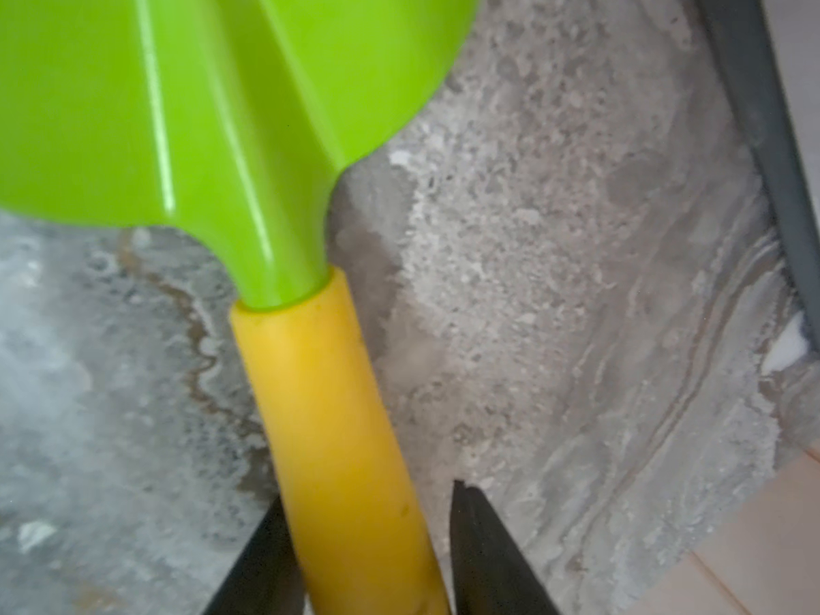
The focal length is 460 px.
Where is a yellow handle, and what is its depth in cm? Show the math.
Location: (322, 412)
Endpoints: (281, 500), (404, 462)
Apparent span = √((404 - 281)² + (500 - 462)²) = 129 px
True span ≈ 1.9 cm
Depth = focal length × true span / apparent span = 460 × 1.9 / 129 = 6.8 cm
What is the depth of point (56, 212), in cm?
5.8
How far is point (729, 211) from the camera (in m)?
0.10
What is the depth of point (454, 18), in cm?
6.5
